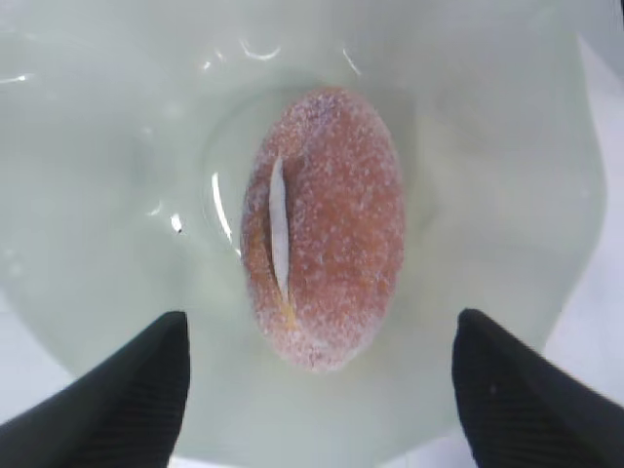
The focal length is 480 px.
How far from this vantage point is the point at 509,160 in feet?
0.730

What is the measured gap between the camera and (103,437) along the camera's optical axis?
2.92 inches

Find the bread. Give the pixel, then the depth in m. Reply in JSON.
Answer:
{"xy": [324, 230], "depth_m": 0.160}

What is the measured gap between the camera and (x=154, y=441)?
96 mm

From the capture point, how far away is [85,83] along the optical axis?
17.7 cm

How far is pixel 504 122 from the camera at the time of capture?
0.219 meters

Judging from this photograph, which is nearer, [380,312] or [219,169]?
[380,312]

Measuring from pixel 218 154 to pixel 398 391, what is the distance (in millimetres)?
141

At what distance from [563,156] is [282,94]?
13.3 centimetres

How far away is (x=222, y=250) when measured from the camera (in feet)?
0.726

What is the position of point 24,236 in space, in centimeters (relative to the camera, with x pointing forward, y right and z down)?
(17.3, -10.3, 0.7)

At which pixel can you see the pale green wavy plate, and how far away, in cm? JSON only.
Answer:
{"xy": [97, 195], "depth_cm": 19.2}

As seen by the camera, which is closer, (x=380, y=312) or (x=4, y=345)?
(x=380, y=312)

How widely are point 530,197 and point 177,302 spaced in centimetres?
16.9

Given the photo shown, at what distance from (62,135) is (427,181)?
0.151 meters

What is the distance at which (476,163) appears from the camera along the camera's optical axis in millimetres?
219

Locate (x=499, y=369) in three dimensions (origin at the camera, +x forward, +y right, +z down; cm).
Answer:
(9.4, 3.7, 3.0)

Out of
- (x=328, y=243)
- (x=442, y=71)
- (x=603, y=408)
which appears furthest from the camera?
(x=442, y=71)

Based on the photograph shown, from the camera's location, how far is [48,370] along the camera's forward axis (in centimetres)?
22.6
